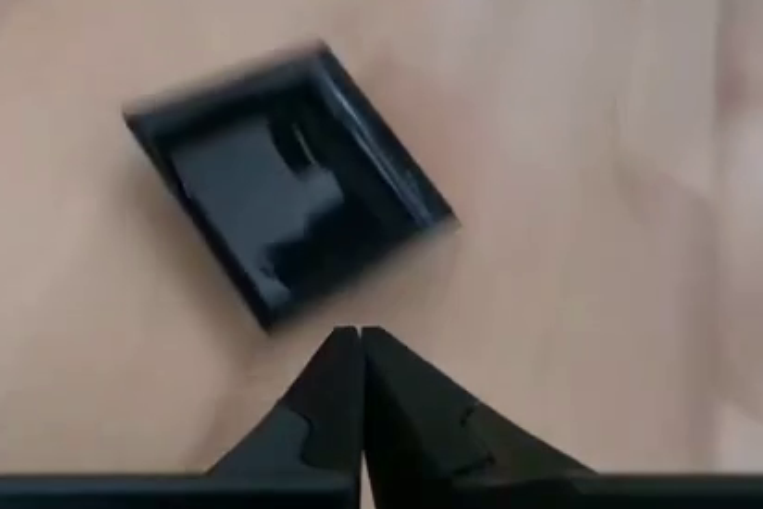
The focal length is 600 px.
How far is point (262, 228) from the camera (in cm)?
14.9
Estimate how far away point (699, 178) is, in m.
0.225
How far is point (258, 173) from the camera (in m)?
0.155
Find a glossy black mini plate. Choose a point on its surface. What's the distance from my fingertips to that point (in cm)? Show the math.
Where the fingertips would meet: pixel (364, 361), depth ≈ 11.0 cm
Glossy black mini plate: pixel (306, 193), depth ≈ 15.8 cm
Forward = object depth − fingertip depth = 15.8 − 11.0 = 4.8 cm
Right of the fingertips ≈ -1.1 cm
Down from the fingertips ≈ -3.6 cm
Straight-line distance = √(forward² + right² + down²) = √(4.8² + (-1.1)² + (-3.6)²) = 6.1 cm
